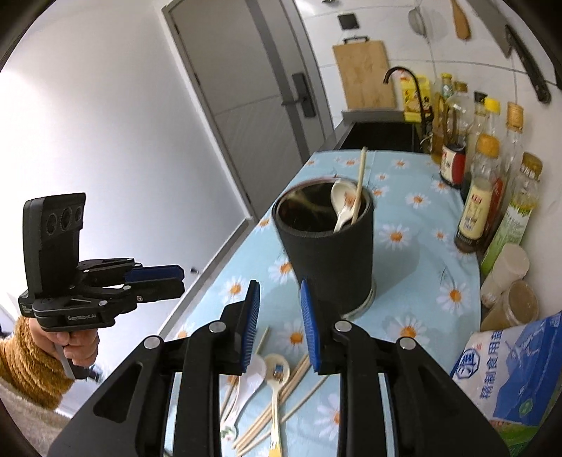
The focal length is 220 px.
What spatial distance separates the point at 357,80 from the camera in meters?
0.815

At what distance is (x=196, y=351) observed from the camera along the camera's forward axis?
0.065 meters

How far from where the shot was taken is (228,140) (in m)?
1.510

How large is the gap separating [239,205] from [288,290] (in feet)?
5.506

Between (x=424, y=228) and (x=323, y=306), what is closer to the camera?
(x=323, y=306)

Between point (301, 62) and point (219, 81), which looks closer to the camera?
point (301, 62)

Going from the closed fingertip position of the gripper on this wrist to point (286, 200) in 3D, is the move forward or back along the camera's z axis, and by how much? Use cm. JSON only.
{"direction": "forward", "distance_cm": 11.9}

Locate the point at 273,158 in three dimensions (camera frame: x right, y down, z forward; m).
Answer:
(-0.035, -0.532, 1.461)

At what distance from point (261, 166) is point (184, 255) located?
89.3 centimetres

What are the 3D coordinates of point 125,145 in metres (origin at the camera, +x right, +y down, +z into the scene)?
(-0.942, -0.540, 1.000)

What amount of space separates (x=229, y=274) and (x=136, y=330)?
51.86 inches

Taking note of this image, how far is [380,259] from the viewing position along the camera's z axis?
0.330 m

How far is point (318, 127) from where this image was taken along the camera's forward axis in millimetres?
1146

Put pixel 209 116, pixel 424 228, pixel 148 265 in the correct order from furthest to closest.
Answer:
pixel 209 116, pixel 148 265, pixel 424 228

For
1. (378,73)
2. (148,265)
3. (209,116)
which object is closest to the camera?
(378,73)

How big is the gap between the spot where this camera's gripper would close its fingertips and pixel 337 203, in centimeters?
16.5

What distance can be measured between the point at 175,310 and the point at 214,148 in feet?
4.292

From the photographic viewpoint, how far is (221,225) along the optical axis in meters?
1.801

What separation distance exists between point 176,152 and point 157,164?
16.9cm

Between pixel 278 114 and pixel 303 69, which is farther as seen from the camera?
pixel 278 114

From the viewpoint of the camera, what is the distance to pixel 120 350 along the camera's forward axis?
1037 millimetres

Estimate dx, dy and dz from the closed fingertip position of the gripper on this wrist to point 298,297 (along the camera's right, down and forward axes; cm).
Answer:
(3.0, 6.3, 19.7)

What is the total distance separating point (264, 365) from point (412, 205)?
41.1cm

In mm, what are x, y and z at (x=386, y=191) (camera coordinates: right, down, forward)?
(255, -100, 459)

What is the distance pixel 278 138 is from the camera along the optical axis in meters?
1.330

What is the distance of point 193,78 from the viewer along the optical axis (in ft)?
3.885

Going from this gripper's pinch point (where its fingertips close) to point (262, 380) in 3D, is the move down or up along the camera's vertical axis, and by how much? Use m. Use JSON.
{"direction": "down", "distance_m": 0.157}
